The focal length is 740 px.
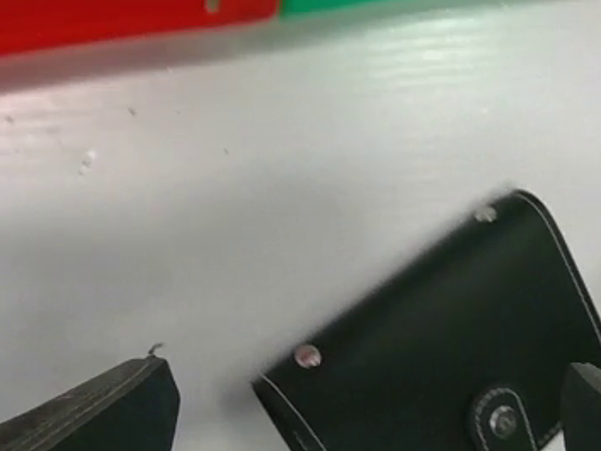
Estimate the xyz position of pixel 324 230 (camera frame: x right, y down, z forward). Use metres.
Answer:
(0.008, 0.002, 0.216)

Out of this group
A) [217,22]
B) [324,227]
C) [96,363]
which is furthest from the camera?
[324,227]

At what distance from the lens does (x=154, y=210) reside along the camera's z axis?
19.9cm

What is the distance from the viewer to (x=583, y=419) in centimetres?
12.4

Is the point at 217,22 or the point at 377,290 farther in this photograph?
the point at 377,290

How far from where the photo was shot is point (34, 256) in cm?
18.8

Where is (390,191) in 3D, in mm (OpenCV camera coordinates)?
(28, -10, 224)

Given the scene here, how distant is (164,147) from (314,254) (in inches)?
2.00

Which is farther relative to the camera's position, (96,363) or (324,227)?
(324,227)

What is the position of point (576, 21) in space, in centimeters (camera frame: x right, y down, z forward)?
(9.4, -6.9, 24.7)

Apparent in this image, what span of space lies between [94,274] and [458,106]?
0.119m

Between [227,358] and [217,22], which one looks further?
[227,358]

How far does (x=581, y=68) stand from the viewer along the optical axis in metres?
0.249

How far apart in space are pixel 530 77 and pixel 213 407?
145mm

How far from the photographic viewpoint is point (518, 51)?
0.239m

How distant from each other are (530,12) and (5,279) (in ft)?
0.576

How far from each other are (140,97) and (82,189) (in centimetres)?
2.7

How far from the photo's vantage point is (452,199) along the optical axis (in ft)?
0.762

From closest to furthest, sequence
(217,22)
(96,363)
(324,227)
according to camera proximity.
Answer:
(217,22) < (96,363) < (324,227)

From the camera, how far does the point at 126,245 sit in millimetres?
196

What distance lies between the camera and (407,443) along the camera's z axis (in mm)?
210

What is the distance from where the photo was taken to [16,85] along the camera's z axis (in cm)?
18.5

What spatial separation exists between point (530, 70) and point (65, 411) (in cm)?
18.6
